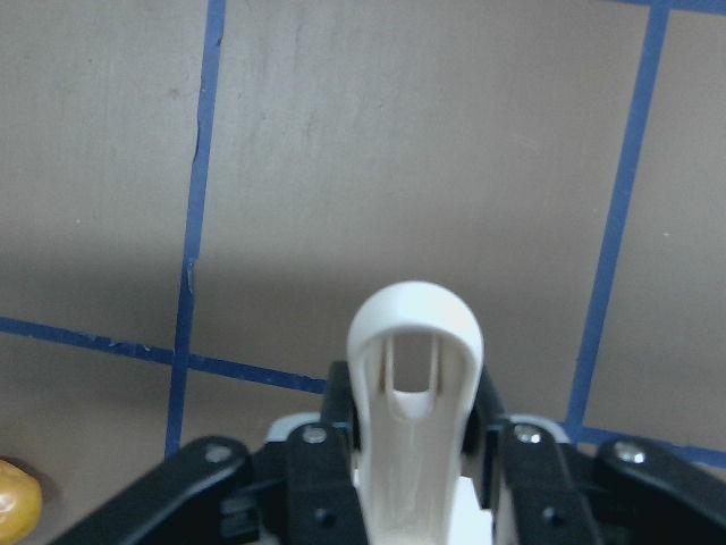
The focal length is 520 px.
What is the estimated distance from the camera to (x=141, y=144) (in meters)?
0.327

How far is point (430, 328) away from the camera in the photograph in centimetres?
12.6

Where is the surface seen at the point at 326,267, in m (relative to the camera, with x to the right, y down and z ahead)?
(-0.025, -0.002, 0.314)

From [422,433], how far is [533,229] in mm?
181

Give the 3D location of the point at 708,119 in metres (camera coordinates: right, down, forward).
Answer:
(0.184, -0.082, 0.282)

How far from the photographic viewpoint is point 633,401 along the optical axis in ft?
0.972

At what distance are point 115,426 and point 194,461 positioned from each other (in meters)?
0.281

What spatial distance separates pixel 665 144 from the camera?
0.939ft

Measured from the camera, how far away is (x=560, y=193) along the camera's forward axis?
0.295m

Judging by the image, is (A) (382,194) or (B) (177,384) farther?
(B) (177,384)

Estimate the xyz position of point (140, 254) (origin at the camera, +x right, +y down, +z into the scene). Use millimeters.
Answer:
(-143, -10, 330)

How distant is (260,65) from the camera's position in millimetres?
313

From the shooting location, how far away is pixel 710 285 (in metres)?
0.288

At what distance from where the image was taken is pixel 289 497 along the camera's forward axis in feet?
0.282

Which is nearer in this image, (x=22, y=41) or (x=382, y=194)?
(x=382, y=194)

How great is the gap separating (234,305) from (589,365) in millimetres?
212

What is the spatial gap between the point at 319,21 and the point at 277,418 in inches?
9.44

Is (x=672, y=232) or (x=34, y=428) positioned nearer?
(x=672, y=232)

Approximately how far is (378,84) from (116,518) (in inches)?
10.62

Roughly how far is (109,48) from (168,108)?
0.055 metres

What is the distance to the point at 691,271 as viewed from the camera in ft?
0.946
